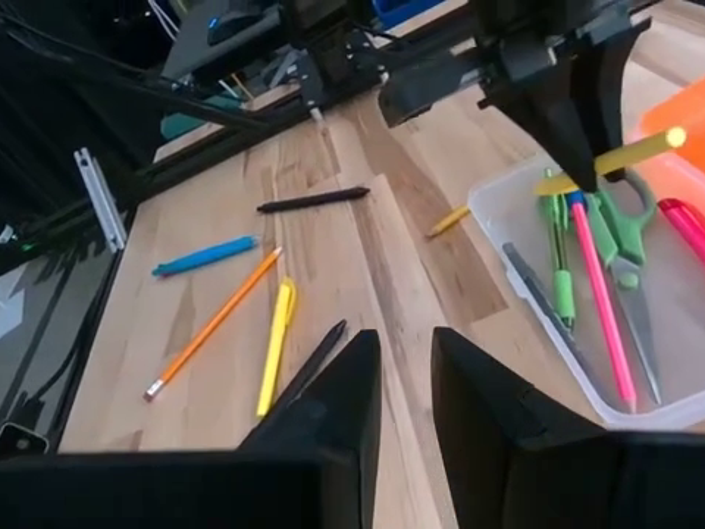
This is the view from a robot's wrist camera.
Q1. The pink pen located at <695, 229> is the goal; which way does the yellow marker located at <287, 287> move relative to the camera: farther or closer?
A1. closer

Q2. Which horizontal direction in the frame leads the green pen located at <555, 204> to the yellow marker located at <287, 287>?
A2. left

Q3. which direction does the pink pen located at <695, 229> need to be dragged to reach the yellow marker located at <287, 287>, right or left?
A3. left

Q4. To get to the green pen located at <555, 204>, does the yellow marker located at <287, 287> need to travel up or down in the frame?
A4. up

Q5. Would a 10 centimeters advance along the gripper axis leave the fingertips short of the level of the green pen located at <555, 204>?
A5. yes

